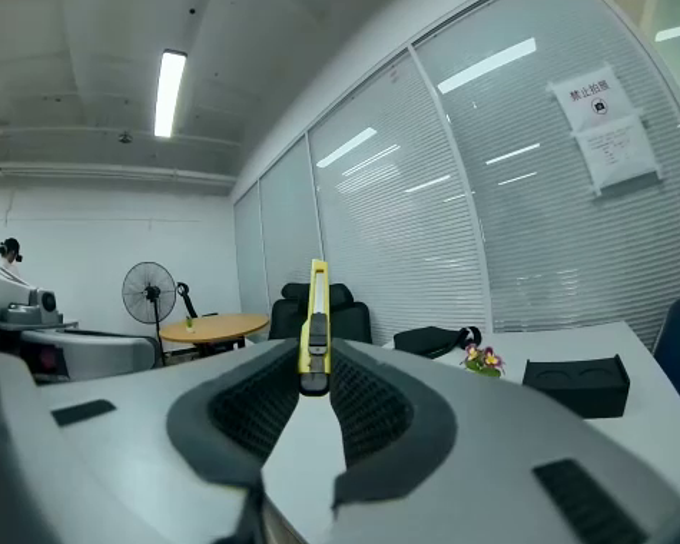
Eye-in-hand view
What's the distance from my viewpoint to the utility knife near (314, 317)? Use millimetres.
Around 132 mm.
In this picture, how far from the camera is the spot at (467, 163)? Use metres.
Around 0.854 m.
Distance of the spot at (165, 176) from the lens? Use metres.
Around 2.203 m.
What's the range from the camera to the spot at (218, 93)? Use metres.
Around 1.964 m.
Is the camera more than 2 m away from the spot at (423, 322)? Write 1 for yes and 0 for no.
0
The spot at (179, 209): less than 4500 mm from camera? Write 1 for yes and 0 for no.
1
